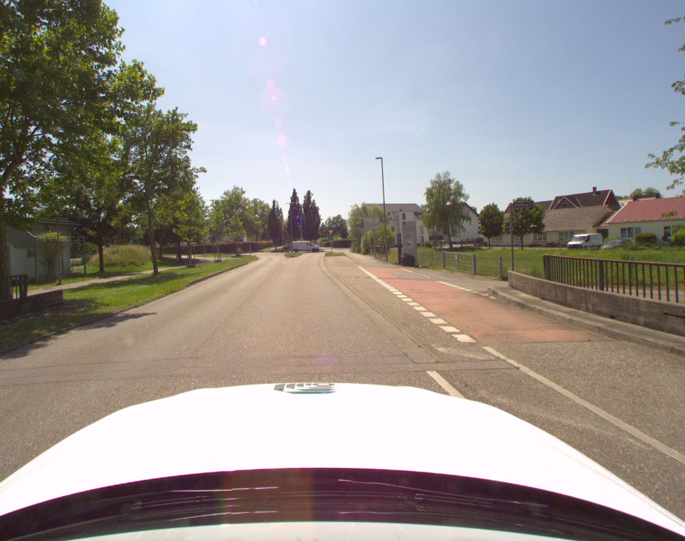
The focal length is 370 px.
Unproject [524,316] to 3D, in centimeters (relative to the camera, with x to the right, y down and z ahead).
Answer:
(350, 86, 791)

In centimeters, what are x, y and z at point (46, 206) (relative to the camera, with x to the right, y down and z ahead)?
(-1125, -235, 1281)

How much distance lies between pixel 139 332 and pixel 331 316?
3756mm

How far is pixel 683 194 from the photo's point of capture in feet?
30.7

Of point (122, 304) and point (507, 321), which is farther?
point (122, 304)

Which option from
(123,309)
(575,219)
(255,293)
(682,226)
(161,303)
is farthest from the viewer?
(575,219)

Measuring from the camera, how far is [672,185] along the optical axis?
9019 mm

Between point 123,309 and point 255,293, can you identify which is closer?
point 123,309

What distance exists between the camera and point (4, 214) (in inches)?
388

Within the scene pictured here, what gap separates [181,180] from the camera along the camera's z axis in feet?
79.9

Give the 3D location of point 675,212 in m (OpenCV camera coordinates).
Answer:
(6.44, -1.15, 8.07)

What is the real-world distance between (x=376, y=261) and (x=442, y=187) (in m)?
43.6

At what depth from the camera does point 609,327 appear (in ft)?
21.0

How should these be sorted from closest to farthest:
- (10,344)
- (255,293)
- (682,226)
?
1. (10,344)
2. (682,226)
3. (255,293)

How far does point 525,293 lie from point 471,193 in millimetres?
65223

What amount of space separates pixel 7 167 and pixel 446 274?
18959mm

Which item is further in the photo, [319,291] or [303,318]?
[319,291]

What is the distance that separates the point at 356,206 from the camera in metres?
51.1

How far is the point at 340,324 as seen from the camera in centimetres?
699

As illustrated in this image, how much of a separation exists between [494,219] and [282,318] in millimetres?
65276

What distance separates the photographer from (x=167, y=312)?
29.5ft

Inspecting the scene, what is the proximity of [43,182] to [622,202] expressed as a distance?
336 feet

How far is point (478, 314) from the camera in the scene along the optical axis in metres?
8.19
